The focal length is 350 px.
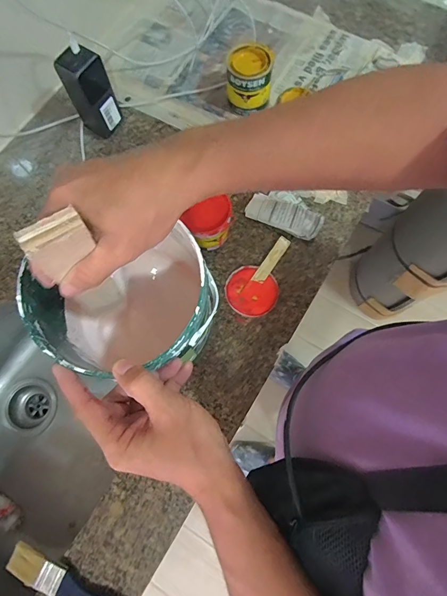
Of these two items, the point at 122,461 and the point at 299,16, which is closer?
the point at 122,461

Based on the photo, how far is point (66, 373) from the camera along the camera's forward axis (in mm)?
293

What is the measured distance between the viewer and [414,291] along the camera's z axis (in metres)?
1.083

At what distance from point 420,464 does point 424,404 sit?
0.041 metres

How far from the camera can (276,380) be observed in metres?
1.345

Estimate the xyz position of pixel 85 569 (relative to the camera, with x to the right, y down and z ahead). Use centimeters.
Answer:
(-17.4, 34.2, 43.9)

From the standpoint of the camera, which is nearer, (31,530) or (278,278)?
(278,278)

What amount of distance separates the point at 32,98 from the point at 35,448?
0.675 m

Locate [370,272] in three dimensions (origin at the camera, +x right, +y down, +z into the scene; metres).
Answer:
(0.532, -0.092, 1.264)

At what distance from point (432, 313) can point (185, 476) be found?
60.77 inches

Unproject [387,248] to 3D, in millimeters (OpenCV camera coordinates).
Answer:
(544, -166, 1159)

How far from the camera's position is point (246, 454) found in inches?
50.15

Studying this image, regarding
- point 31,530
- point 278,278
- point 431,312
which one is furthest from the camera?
point 431,312

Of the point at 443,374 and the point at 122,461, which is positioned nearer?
the point at 443,374

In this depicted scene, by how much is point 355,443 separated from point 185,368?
0.160 m

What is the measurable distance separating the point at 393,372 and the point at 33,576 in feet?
1.610

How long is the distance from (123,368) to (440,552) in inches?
9.23

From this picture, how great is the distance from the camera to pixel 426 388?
0.808ft

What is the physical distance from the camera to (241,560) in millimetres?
259

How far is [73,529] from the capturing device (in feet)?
2.069

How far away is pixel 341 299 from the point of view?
146.2cm

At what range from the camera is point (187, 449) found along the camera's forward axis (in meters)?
0.264

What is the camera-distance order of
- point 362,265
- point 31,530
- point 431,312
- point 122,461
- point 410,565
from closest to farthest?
point 410,565
point 122,461
point 31,530
point 362,265
point 431,312
